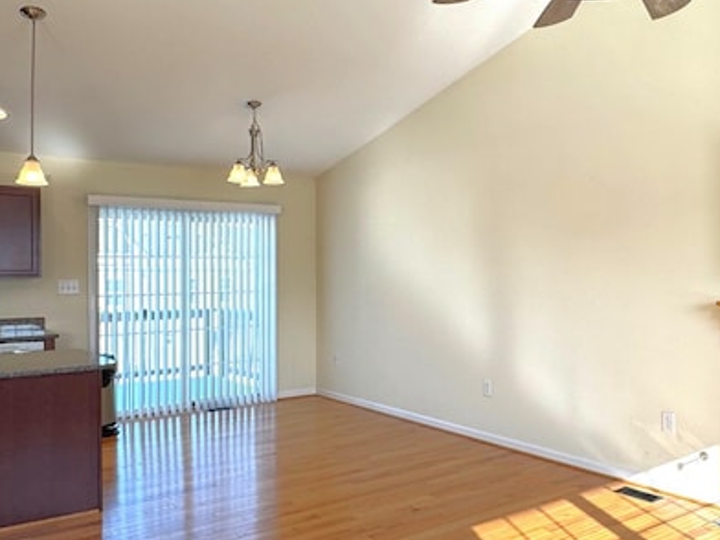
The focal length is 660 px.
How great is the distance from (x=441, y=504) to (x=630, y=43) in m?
3.21

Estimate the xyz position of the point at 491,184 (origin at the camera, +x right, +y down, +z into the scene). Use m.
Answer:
(1.08, -0.70, 5.34)

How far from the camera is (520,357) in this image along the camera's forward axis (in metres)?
5.07

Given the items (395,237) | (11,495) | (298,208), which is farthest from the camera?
(298,208)

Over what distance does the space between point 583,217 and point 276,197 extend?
3810mm

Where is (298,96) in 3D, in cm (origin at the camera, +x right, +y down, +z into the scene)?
(-48, -140, 545)

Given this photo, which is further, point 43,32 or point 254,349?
point 254,349

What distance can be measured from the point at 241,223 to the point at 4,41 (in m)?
3.19

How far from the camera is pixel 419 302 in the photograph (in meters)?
6.11

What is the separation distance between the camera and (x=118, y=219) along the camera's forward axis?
655cm

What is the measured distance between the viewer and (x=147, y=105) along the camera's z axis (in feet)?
17.6

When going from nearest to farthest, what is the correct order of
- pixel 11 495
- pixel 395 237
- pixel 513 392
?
pixel 11 495 < pixel 513 392 < pixel 395 237

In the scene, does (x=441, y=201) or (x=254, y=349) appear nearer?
(x=441, y=201)

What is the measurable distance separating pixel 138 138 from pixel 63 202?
1.00m

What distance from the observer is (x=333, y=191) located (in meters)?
7.40

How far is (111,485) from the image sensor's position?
4.57 m

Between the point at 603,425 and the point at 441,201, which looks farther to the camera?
the point at 441,201

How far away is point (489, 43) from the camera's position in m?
5.10

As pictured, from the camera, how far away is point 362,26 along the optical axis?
4494 mm

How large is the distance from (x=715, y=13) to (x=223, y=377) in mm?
5496

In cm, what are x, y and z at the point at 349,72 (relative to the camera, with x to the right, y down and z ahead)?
(-7, -152, 515)

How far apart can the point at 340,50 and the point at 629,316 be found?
2738mm

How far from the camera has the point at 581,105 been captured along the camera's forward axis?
4.59 metres
